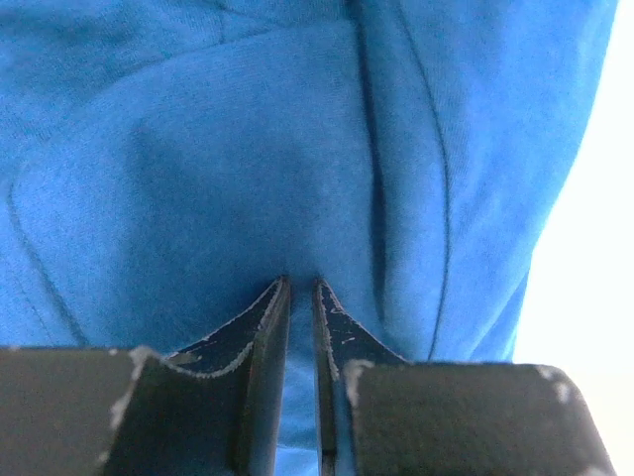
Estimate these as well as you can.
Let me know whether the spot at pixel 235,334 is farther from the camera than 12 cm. no
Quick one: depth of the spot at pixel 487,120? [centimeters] approximately 13.2 cm
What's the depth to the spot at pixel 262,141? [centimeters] approximately 12.2 cm
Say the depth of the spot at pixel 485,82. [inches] approximately 4.9 in
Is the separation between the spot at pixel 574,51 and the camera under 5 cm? no
